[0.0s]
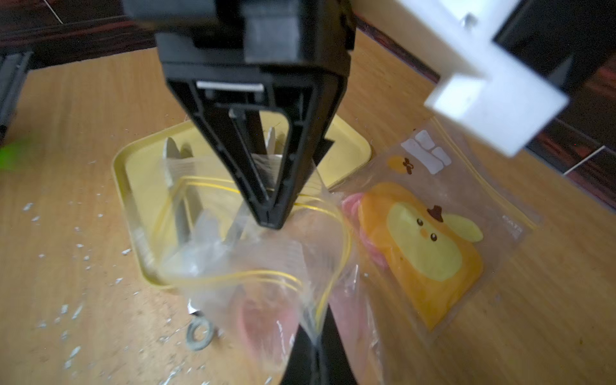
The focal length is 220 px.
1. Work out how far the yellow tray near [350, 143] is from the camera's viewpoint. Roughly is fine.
328 millimetres
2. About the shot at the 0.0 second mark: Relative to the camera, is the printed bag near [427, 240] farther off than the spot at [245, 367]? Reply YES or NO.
YES
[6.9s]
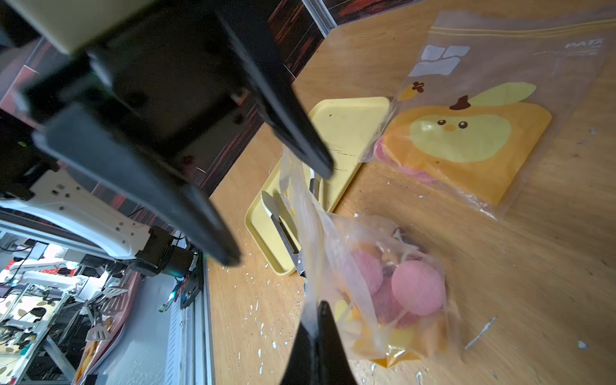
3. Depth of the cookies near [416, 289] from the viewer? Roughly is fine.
176 millimetres
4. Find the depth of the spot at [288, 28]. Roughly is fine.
687 millimetres
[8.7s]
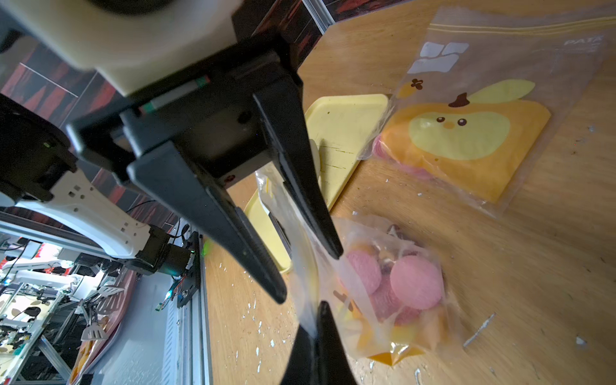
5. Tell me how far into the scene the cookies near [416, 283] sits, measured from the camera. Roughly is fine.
175 millimetres
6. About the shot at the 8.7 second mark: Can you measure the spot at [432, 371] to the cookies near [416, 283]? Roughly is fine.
59 millimetres
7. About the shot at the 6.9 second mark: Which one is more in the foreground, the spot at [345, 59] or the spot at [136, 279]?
The spot at [345, 59]
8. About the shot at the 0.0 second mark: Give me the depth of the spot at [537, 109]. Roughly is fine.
64 millimetres
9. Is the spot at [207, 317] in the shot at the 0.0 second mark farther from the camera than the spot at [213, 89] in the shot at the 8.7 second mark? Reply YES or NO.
YES
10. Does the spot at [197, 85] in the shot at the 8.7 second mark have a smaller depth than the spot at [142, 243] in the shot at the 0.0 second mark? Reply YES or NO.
YES
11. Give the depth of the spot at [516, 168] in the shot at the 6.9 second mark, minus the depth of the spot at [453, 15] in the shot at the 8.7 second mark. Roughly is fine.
-109 millimetres
